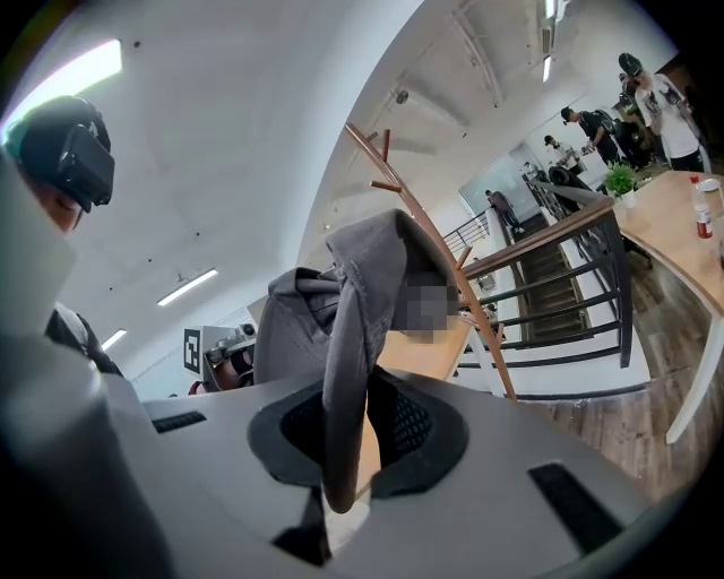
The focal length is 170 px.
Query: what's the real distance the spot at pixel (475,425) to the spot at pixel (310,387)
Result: 7.4 centimetres
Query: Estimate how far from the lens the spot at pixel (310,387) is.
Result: 7.5 centimetres
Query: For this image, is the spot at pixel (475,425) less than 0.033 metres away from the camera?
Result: no
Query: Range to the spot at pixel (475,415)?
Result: 5.2 centimetres
